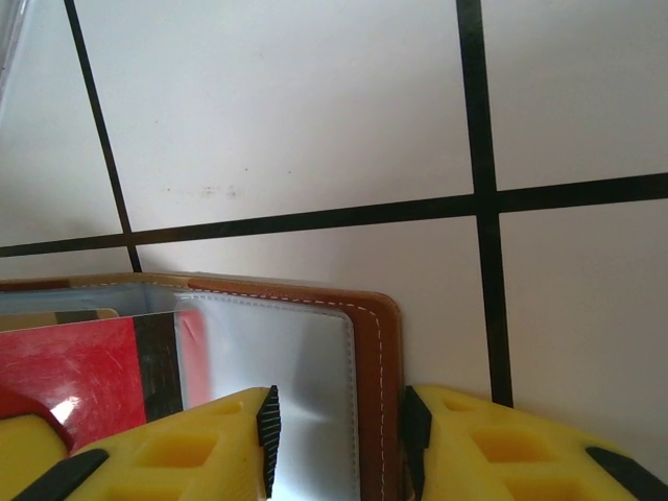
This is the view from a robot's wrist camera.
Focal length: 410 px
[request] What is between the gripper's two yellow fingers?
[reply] The brown edge of the wallet and part of its clear plastic sleeve are between them.
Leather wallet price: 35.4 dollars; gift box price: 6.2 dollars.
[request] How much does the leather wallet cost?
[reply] 35.4 dollars
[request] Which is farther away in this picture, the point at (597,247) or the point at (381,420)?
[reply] point at (381,420)
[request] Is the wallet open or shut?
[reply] The wallet is lying open.
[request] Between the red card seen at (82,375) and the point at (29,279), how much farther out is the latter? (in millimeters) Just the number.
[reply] 47
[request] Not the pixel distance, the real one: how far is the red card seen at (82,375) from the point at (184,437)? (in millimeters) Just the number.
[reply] 47
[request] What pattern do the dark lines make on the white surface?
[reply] They form a grid, like grout lines between square tiles.
